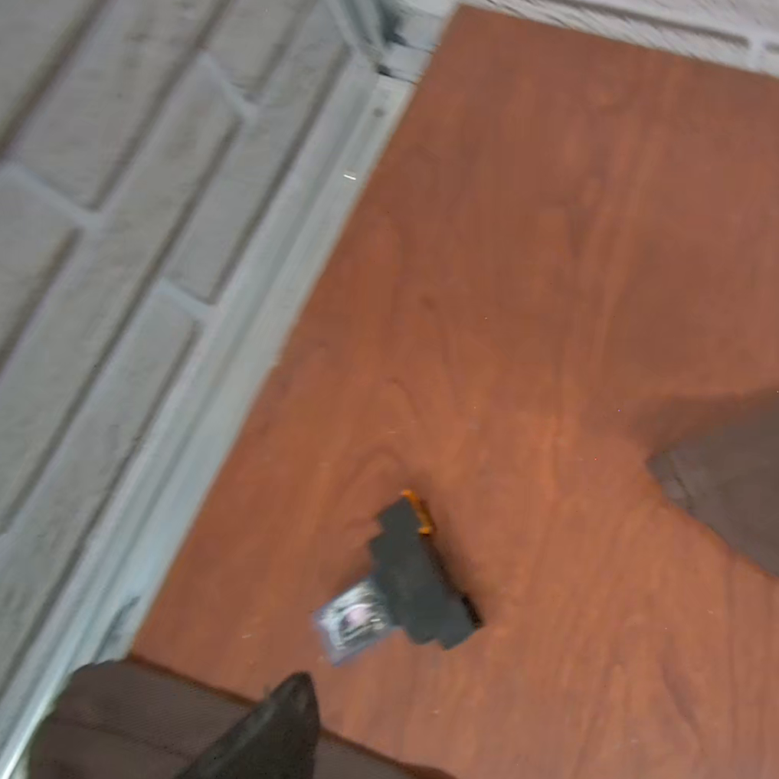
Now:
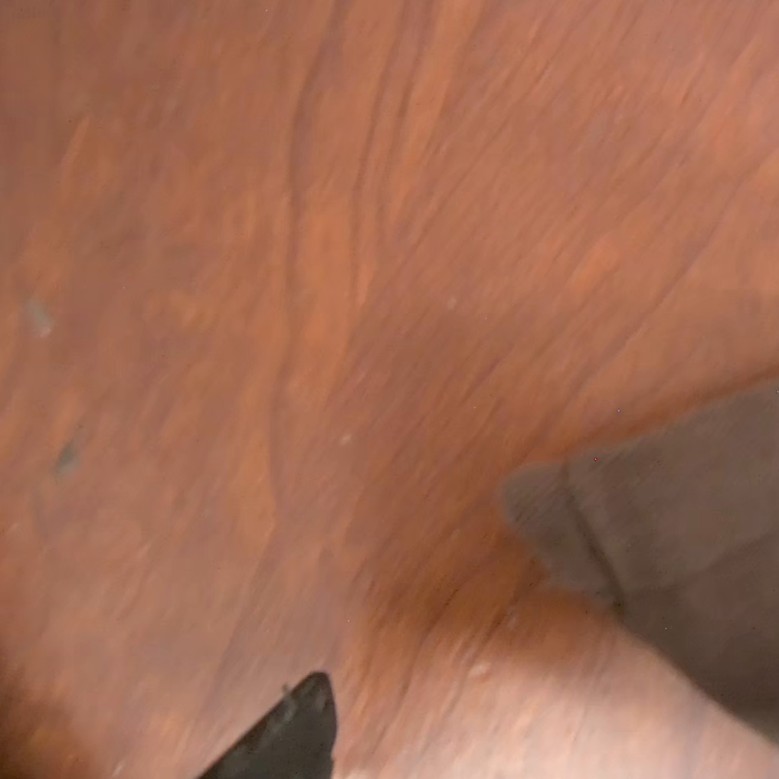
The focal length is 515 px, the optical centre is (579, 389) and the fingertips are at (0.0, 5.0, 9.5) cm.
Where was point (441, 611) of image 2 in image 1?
[620, 520]
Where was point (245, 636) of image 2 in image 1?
[549, 534]
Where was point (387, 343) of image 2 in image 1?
[593, 422]
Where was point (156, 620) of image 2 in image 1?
[516, 530]
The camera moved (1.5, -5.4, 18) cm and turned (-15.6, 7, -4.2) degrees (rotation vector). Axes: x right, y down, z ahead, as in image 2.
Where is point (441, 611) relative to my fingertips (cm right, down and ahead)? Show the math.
Same point in image 1: (620, 520)
Lens distortion: small
With the camera's turn undone = (620, 520) rotated by (15.6, -7, 4.2) degrees = (552, 377)
Disparity in y = 377 - 611 = -234 px
Pixels from centre = 377 - 389 = -12 px
Depth = (focal length · move down - pixels from centre · move ahead) / disparity = (515 · (-5.4) - (-12) · 18) / (-234) = (-2781 - (-216)) / (-234) = -2565 / (-234) = 11.0 cm
Right of the camera ≈ -2.9 cm
Down from the camera ≈ 4.4 cm
From the fingertips = (right, down, depth) - fingertips = (-2.9, 4.4, 11.0) - (0.0, 5.0, 9.5) = (-2.9, -0.6, 1.5) cm
Is that point where the fingertips would close? no
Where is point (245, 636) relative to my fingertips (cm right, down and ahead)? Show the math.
Same point in image 1: (549, 534)
Lens distortion: small
With the camera's turn undone = (549, 534) rotated by (15.6, -7, 4.2) degrees = (482, 386)
Disparity in y = 386 - 636 = -250 px
Pixels from centre = 386 - 389 = -3 px
Depth = (focal length · move down - pixels from centre · move ahead) / disparity = (515 · (-5.4) - (-3) · 18) / (-250) = (-2781 - (-54)) / (-250) = -2727 / (-250) = 10.9 cm
Right of the camera ≈ -7.1 cm
Down from the camera ≈ 4.9 cm
From the fingertips = (right, down, depth) - fingertips = (-7.1, 4.9, 10.9) - (0.0, 5.0, 9.5) = (-7.1, -0.1, 1.4) cm
Is that point where the fingertips would close? no
